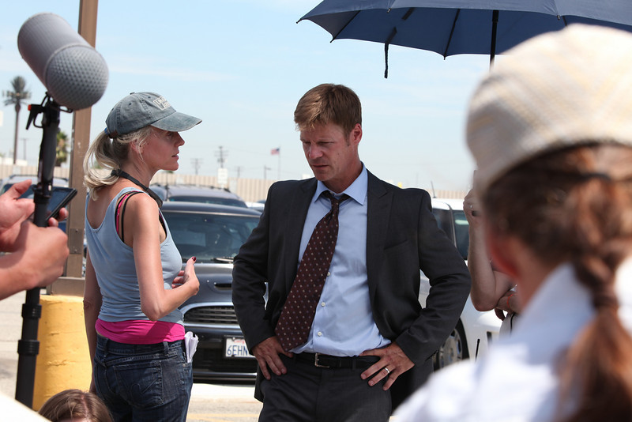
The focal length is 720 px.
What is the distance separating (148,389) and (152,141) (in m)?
1.12

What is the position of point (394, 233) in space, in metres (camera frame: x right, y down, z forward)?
(0.36, 0.10, 3.29)

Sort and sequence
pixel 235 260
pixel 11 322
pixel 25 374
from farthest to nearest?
pixel 11 322 > pixel 235 260 > pixel 25 374

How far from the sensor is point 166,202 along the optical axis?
902 cm

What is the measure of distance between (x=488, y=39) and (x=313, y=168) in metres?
1.97

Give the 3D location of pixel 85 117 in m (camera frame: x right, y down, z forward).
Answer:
(-1.95, -0.79, 6.10)

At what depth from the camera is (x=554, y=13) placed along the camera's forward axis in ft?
11.1

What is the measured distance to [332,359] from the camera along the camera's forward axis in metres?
3.19

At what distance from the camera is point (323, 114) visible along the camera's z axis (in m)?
3.37

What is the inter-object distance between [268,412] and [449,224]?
569cm

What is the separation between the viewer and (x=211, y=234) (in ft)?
27.9

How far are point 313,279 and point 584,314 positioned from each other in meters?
2.44

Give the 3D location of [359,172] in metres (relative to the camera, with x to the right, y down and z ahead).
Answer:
(0.21, -0.19, 3.51)

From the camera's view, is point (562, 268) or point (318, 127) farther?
point (318, 127)

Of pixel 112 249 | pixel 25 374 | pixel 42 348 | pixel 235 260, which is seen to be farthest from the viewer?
pixel 42 348

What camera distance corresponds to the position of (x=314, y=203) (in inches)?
136

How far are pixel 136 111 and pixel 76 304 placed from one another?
2.84 metres

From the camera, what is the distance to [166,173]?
187ft

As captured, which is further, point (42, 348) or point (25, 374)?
point (42, 348)

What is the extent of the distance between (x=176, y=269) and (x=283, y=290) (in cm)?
50

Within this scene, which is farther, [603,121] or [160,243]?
[160,243]

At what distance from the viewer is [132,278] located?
10.3ft

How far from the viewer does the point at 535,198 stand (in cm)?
86
